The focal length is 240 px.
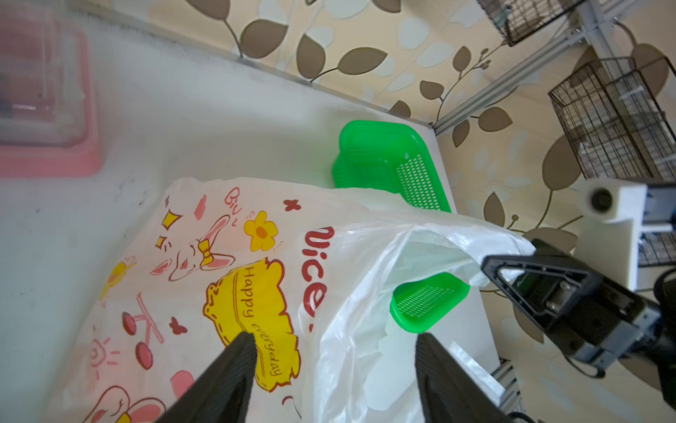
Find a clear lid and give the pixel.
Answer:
(44,110)

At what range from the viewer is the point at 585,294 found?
212mm

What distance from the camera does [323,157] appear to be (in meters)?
0.510

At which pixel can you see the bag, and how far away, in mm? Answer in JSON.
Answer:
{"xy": [256, 279], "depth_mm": 194}

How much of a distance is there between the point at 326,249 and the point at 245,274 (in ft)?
0.243

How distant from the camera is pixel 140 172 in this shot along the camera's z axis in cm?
31.8

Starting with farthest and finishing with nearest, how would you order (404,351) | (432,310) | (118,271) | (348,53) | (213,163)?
(348,53) → (404,351) → (432,310) → (213,163) → (118,271)

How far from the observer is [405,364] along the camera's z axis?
1.545 ft

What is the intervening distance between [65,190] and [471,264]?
18.12 inches

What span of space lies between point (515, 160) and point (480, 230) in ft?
2.051

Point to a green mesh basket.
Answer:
(377, 154)

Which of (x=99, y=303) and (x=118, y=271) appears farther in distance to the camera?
(x=118, y=271)

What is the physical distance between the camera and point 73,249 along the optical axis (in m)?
0.264

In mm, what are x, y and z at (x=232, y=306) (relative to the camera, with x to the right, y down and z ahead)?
(-85, 72, 191)

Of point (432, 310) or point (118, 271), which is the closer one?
point (118, 271)

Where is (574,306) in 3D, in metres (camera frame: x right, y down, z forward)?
(0.218, 0.082, 0.216)

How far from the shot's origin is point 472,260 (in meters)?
0.236

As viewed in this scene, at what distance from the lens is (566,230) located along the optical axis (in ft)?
1.949

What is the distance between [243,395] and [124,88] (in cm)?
43.2

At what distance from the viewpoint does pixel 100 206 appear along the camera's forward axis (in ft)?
0.939
